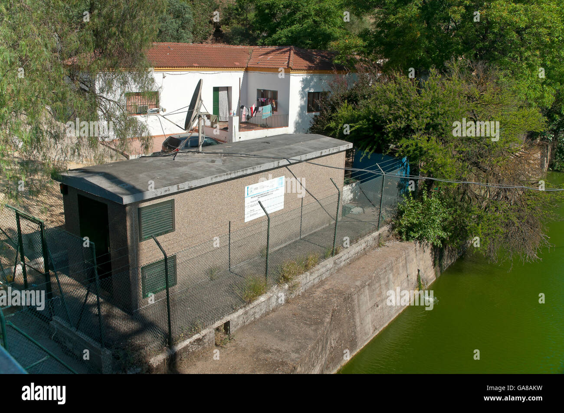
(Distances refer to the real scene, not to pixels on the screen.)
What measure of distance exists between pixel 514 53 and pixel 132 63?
49.7 ft

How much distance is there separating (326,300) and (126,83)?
902cm

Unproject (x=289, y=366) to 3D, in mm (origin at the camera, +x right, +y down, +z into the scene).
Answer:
(124, 2790, 7758)

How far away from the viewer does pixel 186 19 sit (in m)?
37.4

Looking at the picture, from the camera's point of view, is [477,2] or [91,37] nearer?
[91,37]

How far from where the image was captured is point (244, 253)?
10.3 m

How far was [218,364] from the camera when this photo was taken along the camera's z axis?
7.64 m

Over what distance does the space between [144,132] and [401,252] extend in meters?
9.19

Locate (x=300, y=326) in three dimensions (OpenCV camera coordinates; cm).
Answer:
(36, 243, 898)

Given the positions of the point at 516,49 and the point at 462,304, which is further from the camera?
the point at 516,49

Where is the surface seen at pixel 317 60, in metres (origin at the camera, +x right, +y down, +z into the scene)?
(2.00, -8.24, 25.22)

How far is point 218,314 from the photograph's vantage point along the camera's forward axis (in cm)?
846

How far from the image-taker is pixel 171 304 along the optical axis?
8.29m

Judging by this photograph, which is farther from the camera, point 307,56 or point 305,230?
point 307,56

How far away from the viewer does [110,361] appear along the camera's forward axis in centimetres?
691

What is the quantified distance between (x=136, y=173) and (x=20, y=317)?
3437 millimetres

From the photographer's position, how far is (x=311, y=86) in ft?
80.8

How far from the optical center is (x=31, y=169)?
37.2 feet

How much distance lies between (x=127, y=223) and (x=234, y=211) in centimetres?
274

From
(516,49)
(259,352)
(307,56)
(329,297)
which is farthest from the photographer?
(307,56)

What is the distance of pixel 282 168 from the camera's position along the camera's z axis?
1120 centimetres

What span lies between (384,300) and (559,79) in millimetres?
16026

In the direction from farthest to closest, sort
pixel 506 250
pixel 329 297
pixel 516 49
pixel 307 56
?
pixel 307 56, pixel 516 49, pixel 506 250, pixel 329 297
